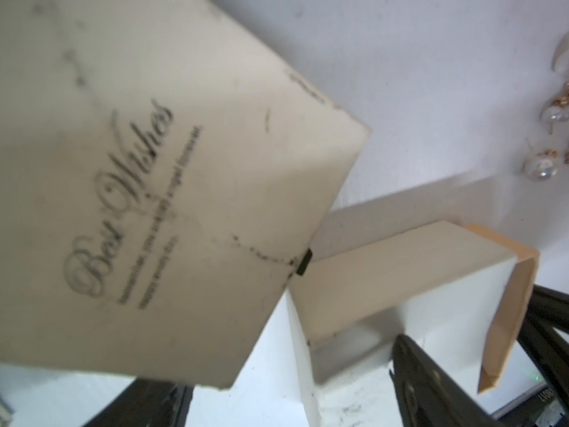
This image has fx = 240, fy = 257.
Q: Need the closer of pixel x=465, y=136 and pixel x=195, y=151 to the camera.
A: pixel x=195, y=151
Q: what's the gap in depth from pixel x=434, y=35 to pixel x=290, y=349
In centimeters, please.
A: 3.7 centimeters
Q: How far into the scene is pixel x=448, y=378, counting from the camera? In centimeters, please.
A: 6.9 centimeters
